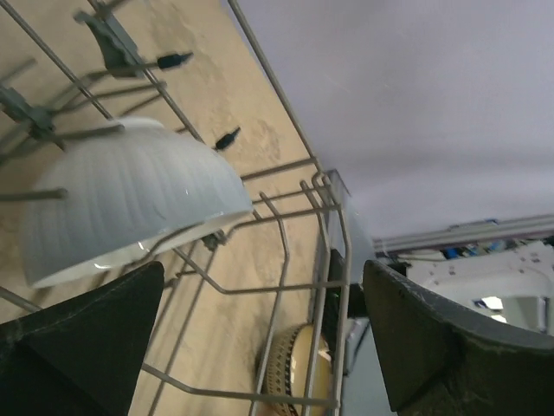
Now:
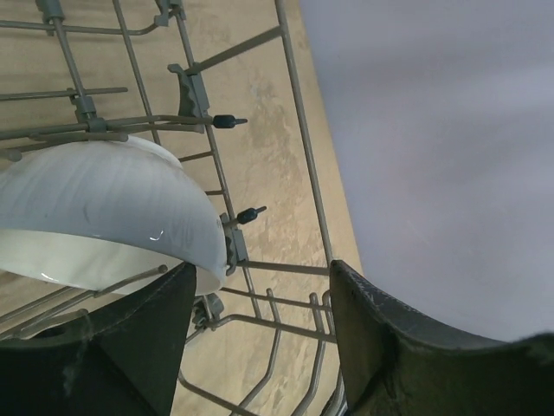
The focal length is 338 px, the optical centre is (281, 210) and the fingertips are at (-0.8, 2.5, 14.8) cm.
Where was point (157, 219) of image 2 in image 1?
[208, 192]
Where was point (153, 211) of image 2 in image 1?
[202, 186]
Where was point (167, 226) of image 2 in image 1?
[218, 193]
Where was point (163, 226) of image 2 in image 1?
[215, 195]
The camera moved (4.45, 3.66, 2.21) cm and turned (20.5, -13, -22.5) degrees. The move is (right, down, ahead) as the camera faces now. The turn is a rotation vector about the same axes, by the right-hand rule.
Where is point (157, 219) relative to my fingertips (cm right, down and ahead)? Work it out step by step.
Match in image 1: (208, 192)
Lens distortion: small
Without the rotation = (208, 192) rotated by (-20.5, 13, 22.5) degrees = (272, 300)
Parallax in x = 272 − 157 = 115 px
Pixels from centre = 272 − 281 = -9 px
Depth = (focal length × move right − pixels from centre × move ahead) / parallax = (338 × 4.45 − (-9) × 2.21) / 115 = (1504.1 − (-19.89)) / 115 = 1523.99 / 115 = 13.3 cm
Right of the camera = (x − centre x) × depth / focal length = (157 − 281) × 13.3 / 338 = -4.9 cm
Down from the camera = (y − centre y) × depth / focal length = (219 − 210) × 13.3 / 338 = 0.4 cm
From the fingertips = (right, down, depth) − fingertips = (-4.9, 0.4, 13.3) − (-0.8, 2.5, 14.8) = (-4.1, -2.1, -1.5) cm
Between the fingers? no
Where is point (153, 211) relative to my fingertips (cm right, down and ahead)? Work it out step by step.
Match in image 1: (202, 186)
Lens distortion: small
Without the rotation = (202, 186) rotated by (-20.5, 13, 22.5) degrees = (269, 292)
Parallax in x = 269 − 153 = 116 px
Pixels from centre = 269 − 281 = -12 px
Depth = (focal length × move right − pixels from centre × move ahead) / parallax = (338 × 4.45 − (-12) × 2.21) / 116 = (1504.1 − (-26.52)) / 116 = 1530.62 / 116 = 13.2 cm
Right of the camera = (x − centre x) × depth / focal length = (153 − 281) × 13.2 / 338 = -5.0 cm
Down from the camera = (y − centre y) × depth / focal length = (211 − 210) × 13.2 / 338 = 0.0 cm
From the fingertips = (right, down, depth) − fingertips = (-5.0, 0.0, 13.2) − (-0.8, 2.5, 14.8) = (-4.2, -2.5, -1.6) cm
Between the fingers? no
